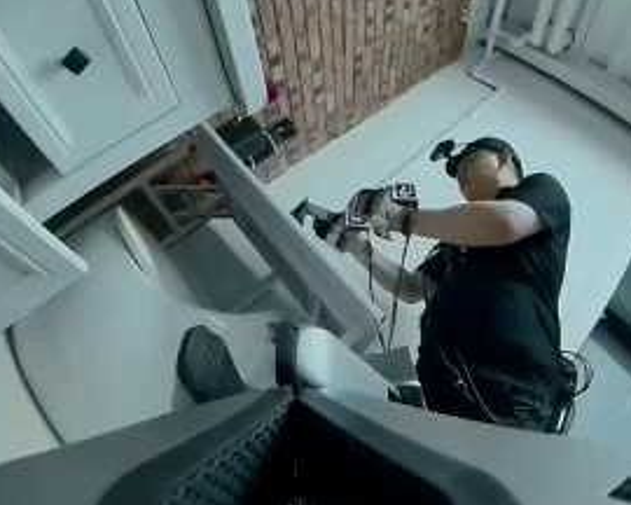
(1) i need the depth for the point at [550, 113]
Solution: Around 1.589 m
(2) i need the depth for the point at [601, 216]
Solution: Around 1.374 m
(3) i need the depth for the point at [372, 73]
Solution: Around 1.289 m
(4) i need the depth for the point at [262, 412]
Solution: Around 0.090 m
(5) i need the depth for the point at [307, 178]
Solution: Around 1.540 m
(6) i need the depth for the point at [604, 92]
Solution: Around 1.342 m
